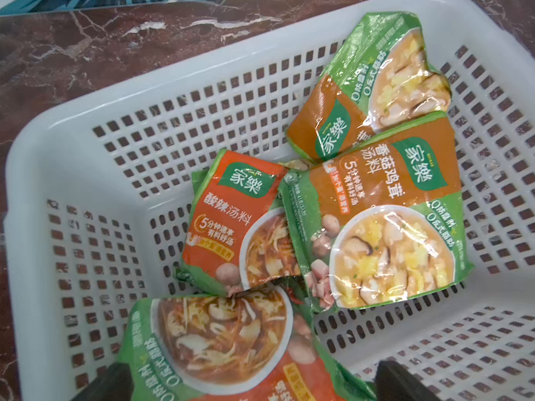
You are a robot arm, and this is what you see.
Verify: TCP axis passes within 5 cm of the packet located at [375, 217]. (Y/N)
N.
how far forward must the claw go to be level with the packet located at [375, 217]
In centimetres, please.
Roughly 12.7 cm.
